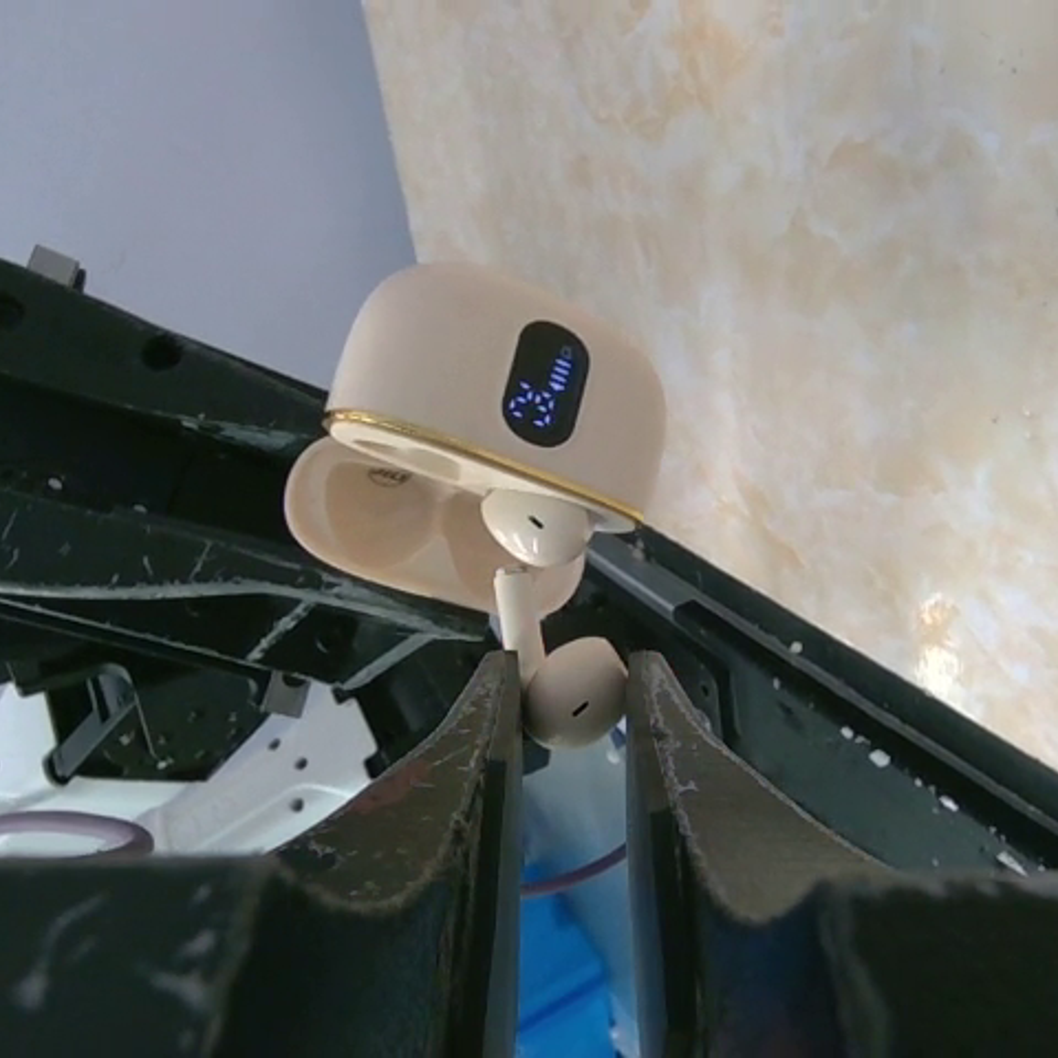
How long is the earbud near (541, 527) at its longest point (centimeters)? 1.7
Depth estimate for the earbud near (541, 527), please. Give it in centimeters. 14.8
distance from camera to the charging case near (494, 395) (centimeters)? 13.7
